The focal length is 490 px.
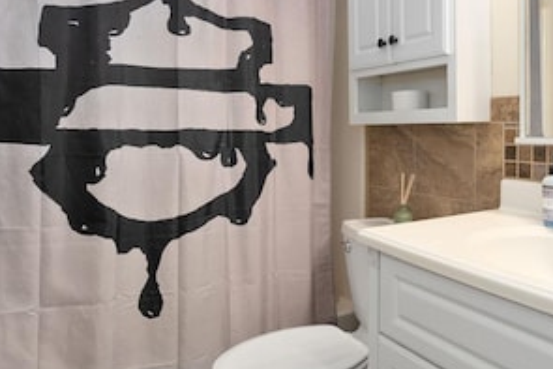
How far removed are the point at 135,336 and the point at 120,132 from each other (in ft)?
2.32

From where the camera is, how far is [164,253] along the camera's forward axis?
1.87 metres

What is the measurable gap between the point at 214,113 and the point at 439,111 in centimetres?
85

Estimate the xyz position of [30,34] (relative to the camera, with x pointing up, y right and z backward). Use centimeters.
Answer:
(49, -76, -166)

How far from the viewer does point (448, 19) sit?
55.4 inches

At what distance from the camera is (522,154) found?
1.38m

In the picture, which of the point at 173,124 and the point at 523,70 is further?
the point at 173,124

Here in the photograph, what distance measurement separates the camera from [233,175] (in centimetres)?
196

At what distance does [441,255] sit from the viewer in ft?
3.35

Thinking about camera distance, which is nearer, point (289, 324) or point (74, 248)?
point (74, 248)

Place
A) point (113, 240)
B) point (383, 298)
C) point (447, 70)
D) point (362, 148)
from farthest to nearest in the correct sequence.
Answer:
point (362, 148)
point (113, 240)
point (447, 70)
point (383, 298)

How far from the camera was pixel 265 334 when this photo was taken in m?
1.92

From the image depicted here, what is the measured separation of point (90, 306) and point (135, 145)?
1.80 ft

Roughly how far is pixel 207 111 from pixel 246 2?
47cm

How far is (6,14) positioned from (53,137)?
406mm

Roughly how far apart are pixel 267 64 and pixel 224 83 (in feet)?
0.67

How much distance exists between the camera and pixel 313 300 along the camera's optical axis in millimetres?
2160

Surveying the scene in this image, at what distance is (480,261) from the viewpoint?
99cm

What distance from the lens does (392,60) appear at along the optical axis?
1.64m

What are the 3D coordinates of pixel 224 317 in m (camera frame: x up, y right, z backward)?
(-0.49, -0.18, -1.98)

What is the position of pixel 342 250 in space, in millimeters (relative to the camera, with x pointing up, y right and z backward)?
(-294, 319, -2309)

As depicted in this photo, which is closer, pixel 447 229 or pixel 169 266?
pixel 447 229

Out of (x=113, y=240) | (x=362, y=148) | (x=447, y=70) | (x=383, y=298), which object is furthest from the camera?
(x=362, y=148)
